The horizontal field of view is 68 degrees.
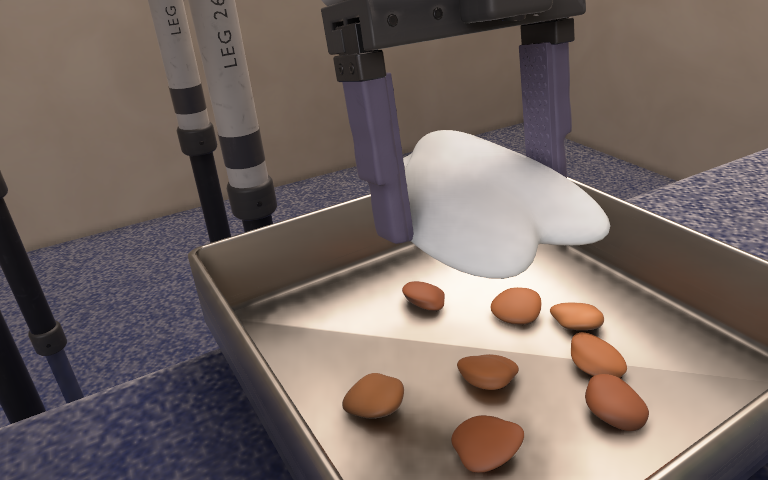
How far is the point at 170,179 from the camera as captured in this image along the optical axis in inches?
82.25

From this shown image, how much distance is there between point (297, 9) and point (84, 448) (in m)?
2.026

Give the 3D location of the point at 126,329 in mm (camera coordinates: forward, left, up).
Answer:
(1549, 699, -243)

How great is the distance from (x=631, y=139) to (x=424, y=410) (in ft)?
7.551

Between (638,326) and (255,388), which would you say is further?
(638,326)

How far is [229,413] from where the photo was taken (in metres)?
0.280

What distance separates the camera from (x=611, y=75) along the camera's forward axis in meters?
2.292

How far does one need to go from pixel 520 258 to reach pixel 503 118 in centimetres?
264.1

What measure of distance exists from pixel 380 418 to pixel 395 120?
5.38 inches

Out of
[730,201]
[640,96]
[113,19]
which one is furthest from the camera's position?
[640,96]

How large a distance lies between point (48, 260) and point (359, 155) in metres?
1.979

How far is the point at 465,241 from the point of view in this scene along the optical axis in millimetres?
243

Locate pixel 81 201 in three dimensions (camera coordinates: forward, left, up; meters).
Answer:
(1.970, 1.045, 0.133)

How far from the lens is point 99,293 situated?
170.8 centimetres

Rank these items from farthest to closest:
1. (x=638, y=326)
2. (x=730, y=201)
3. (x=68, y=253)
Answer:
(x=68, y=253) → (x=730, y=201) → (x=638, y=326)

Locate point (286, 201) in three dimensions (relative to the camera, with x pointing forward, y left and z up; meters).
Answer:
(2.190, 0.374, 0.148)

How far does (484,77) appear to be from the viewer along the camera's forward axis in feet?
8.515

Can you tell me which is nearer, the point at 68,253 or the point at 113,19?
the point at 113,19

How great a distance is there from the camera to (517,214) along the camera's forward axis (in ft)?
0.832

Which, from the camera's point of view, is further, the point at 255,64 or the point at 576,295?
the point at 255,64

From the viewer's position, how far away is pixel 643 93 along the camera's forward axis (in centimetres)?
218.7

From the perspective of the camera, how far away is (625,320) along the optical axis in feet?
1.046

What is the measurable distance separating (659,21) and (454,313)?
2124mm
